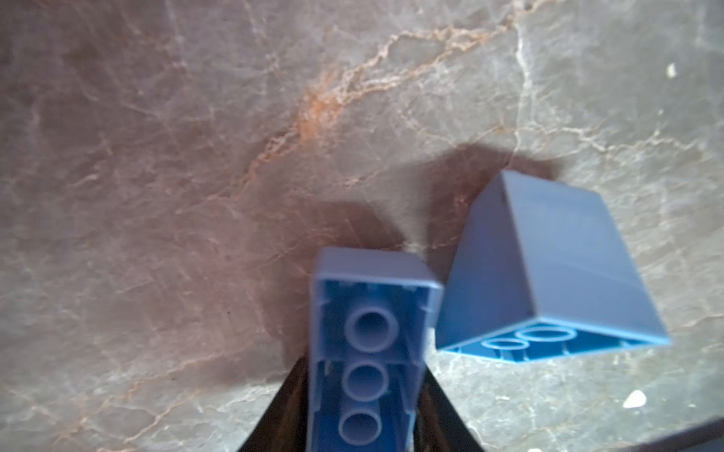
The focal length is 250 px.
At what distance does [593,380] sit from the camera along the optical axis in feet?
0.349

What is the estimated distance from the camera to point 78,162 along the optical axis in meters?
0.077

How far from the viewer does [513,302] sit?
0.056 meters

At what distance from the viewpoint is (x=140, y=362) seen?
0.094 meters

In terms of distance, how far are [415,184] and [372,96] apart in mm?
28

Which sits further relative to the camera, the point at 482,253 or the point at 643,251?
the point at 643,251

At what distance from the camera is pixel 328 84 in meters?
0.074

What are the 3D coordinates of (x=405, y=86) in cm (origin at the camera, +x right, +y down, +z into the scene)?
(1.4, -3.8, 7.5)

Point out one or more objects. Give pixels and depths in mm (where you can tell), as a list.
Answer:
- desk [157,196]: 80 mm
- oblong blue brick [368,313]

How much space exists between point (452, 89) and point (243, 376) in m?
0.119

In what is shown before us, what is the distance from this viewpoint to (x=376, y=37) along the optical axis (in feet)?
0.236

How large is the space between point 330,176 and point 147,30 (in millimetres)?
61

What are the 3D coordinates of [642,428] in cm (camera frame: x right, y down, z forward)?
(12.7, 8.6, 11.4)

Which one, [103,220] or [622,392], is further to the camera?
[622,392]

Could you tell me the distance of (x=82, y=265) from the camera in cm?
8.4

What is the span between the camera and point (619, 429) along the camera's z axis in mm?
114

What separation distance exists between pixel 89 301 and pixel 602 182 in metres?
0.179
